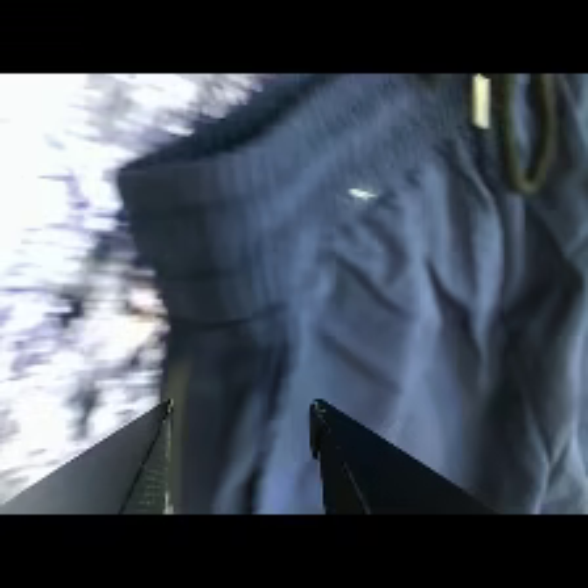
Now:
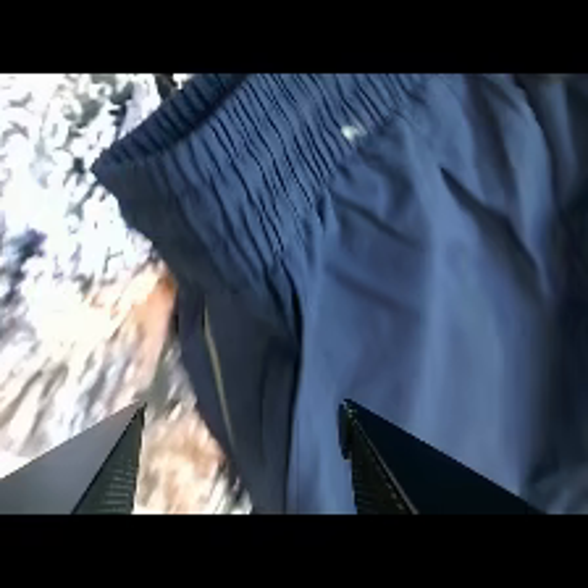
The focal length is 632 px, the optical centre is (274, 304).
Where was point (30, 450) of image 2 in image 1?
hidden
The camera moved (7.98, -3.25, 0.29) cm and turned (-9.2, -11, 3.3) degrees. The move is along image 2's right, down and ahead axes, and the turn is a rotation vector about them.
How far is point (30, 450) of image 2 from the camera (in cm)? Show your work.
Same point in image 1: hidden, so can't triangulate
Depth by eye ≈ 21.2 cm
